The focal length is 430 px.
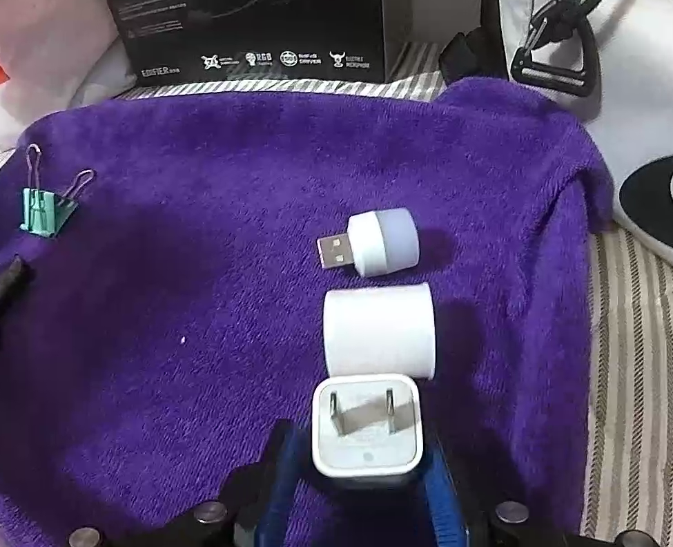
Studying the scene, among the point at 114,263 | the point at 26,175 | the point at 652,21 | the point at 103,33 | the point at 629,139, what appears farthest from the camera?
the point at 103,33

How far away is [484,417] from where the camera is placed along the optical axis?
122mm

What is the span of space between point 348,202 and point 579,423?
12.9 centimetres

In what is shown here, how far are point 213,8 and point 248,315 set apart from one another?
0.220m

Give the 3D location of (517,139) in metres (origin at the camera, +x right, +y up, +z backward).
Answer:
(0.072, 0.056, -0.154)

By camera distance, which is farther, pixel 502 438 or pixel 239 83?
pixel 239 83

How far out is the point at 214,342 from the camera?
5.98 inches

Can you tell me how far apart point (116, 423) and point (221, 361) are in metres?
0.049

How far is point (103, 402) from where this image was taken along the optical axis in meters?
0.142

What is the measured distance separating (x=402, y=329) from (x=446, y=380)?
0.102 feet

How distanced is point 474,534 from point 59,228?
0.245m

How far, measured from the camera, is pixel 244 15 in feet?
0.788

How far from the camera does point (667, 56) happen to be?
0.313ft

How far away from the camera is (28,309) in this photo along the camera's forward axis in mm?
177

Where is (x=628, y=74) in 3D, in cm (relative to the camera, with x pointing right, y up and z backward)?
(10.0, 7.4, -11.2)

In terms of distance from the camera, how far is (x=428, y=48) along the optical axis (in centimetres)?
29.3

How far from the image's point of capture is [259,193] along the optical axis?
19.5 cm

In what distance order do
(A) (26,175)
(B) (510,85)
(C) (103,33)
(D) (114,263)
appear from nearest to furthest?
(B) (510,85)
(D) (114,263)
(A) (26,175)
(C) (103,33)

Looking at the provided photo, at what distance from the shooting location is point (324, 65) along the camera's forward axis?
0.261 meters

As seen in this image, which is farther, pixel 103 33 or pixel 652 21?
pixel 103 33

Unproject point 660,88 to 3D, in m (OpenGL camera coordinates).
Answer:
(0.108, 0.068, -0.103)

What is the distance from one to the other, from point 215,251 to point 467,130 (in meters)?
0.119

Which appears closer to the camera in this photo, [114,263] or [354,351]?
[354,351]
